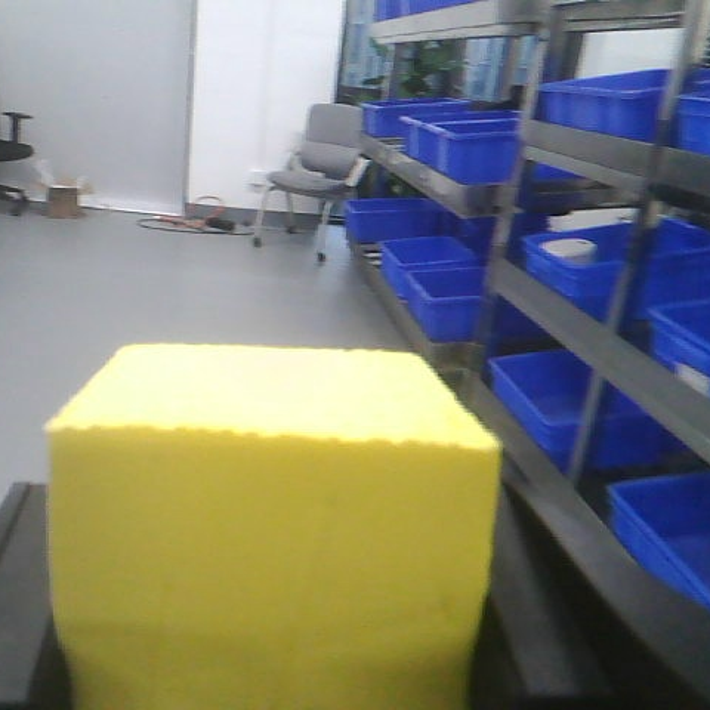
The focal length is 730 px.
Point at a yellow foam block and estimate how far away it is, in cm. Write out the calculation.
Location: (274, 534)
Opposite edges: (48, 526), (493, 526)
Size in pixels = 493 - 48 = 445 px
Actual size ≈ 4.7 cm
Distance = focal length × actual size / size in pixels = 730 × 4.7 / 445 = 7.7 cm
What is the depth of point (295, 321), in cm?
311.7
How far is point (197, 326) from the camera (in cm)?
297.6
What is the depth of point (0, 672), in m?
0.07
